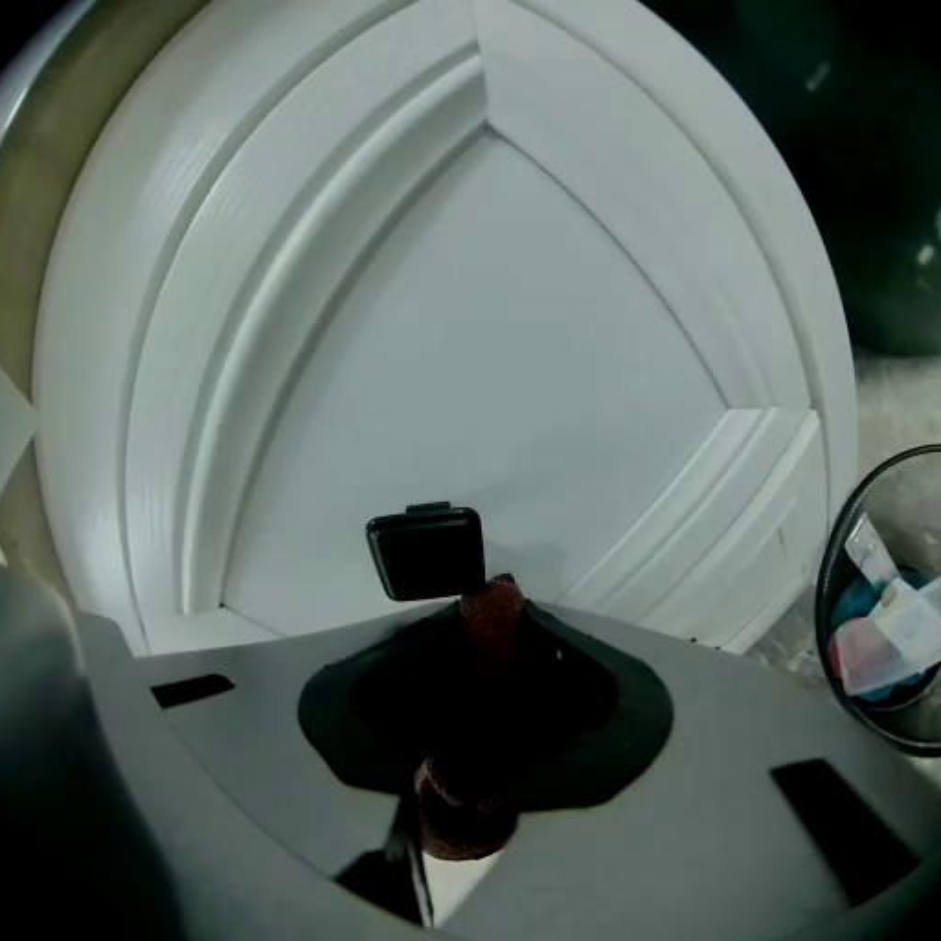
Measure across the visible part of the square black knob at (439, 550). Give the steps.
Actual size ≈ 3.0 cm
Edge pixels: (372, 558), (481, 545)
Size in the image = √((481 − 372)² + (558 − 545)²) = 110 px
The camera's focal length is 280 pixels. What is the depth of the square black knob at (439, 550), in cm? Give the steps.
Depth = focal length × actual size / size in the image = 280 × 3.0 / 110 = 7.6 cm
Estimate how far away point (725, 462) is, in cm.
8.7
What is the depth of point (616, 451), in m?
0.085
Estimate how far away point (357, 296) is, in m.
0.058
